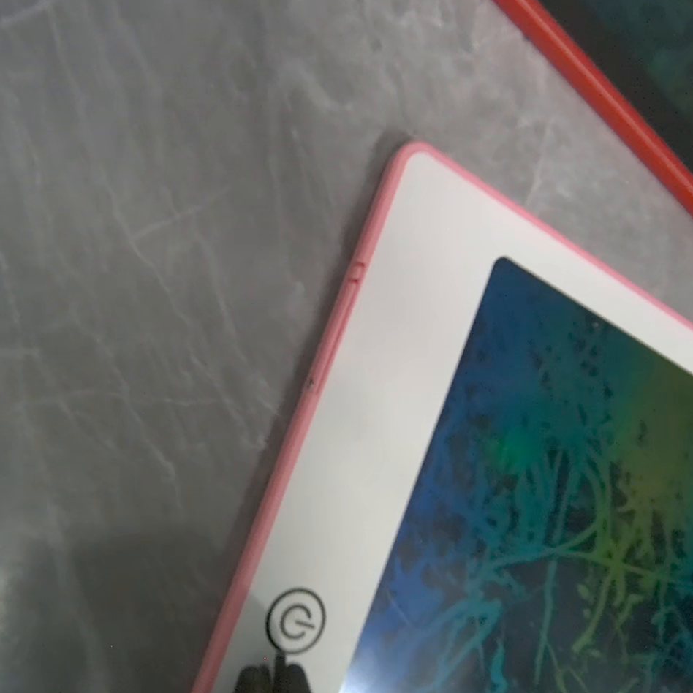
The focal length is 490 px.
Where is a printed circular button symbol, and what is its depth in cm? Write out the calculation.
Position in the image: (296, 621)
Edge pixels: (266, 621), (325, 621)
Apparent size = 325 - 266 = 59 px
True size ≈ 1.2 cm
Distance = focal length × true size / apparent size = 490 × 1.2 / 59 = 10.0 cm
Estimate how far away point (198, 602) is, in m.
0.095
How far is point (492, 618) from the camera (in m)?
0.110
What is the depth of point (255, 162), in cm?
9.4
